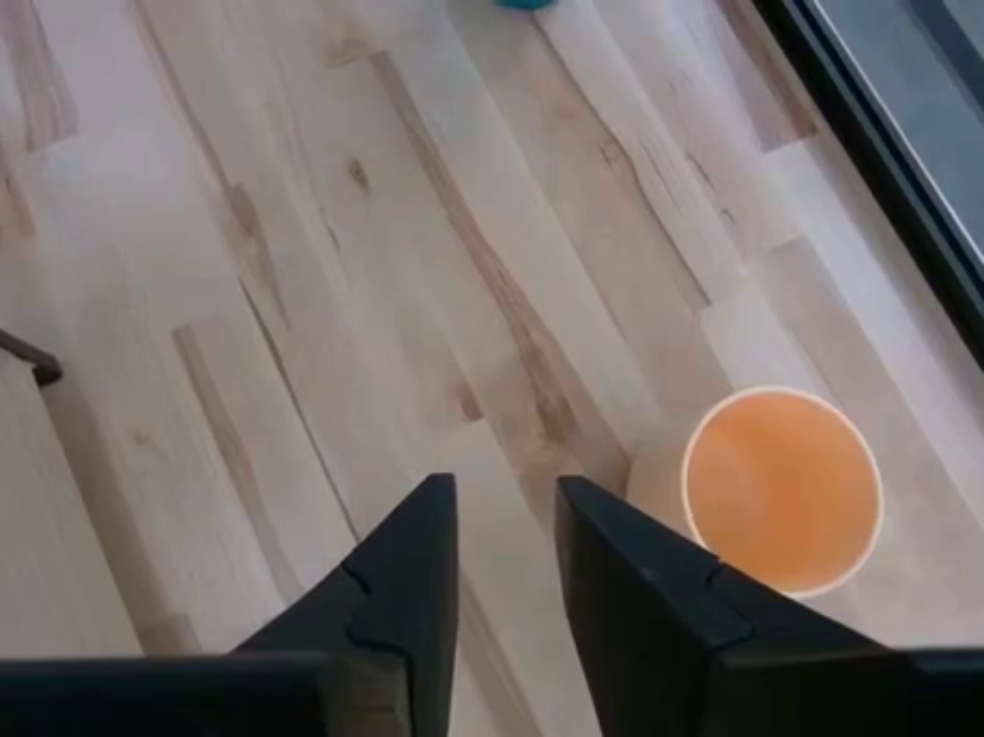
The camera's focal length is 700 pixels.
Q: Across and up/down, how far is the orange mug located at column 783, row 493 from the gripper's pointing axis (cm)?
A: right by 14.9 and down by 11.3
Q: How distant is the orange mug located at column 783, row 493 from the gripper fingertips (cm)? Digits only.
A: 27.9
